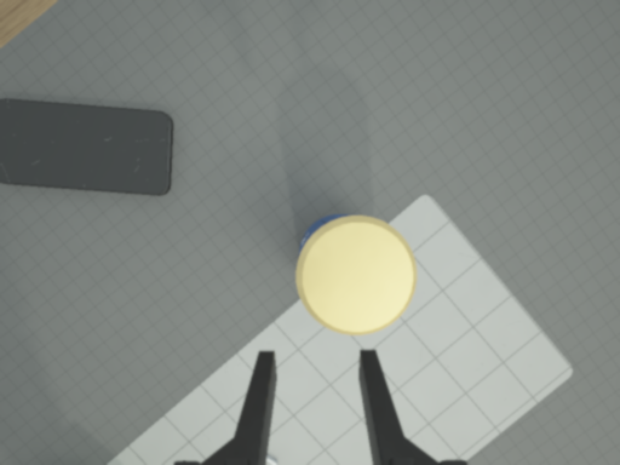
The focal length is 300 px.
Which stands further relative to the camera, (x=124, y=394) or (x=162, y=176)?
(x=124, y=394)

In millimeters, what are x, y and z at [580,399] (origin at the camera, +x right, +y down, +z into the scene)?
(273, 168, 303)

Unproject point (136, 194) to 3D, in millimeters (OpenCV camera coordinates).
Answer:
(-164, -36, 283)

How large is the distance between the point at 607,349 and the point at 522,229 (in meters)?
0.151

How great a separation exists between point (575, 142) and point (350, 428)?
0.353 metres

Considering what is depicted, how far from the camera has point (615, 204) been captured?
11.40 inches

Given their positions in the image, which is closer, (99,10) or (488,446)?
(99,10)

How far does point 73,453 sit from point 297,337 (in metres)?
0.253

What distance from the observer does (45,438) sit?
0.298m

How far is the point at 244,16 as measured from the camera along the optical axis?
0.273m

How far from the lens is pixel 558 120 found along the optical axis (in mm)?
283

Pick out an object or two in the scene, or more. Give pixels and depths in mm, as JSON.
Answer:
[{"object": "phone", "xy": [85, 147], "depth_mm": 271}, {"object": "can", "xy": [355, 274], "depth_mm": 178}]

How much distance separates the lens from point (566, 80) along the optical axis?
0.921 feet

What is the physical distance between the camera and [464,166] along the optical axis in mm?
285

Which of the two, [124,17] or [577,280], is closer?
[124,17]

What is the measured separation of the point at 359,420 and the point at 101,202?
0.328 meters

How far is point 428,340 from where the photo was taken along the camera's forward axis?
0.969ft

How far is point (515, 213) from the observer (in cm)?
28.9
